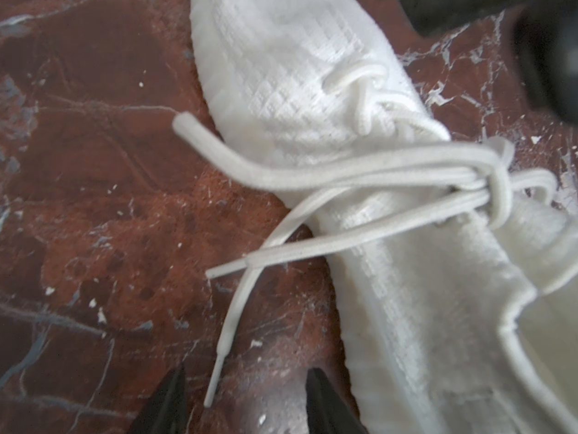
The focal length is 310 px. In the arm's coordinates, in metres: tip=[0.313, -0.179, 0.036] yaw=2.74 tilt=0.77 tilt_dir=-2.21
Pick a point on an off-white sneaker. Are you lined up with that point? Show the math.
Off-white sneaker: pixel (518, 365)
Going straight down, the gripper lands at: (225, 371)
Error right in the image ≈ 0.050 m
Error up in the image ≈ 0.012 m
Image right, in the arm's axes = (cos(yaw), sin(yaw)) = (cos(2.74), sin(2.74)) = (-0.920, 0.391)
Image up, in the arm's axes = (-sin(yaw), cos(yaw)) = (-0.391, -0.920)
Move = error right · image right + error up · image up = 0.050 · (-0.920, 0.391) + 0.012 · (-0.391, -0.920) = (-0.051, 0.009) m
Goal = tip + move = (0.313, -0.179) + (-0.051, 0.009) = (0.262, -0.170) m
Length of the move = √((-0.051)² + 0.009²) = 0.052 m
Lined up (within 0.02 m)? 0.052 ≥ 0.02, so no
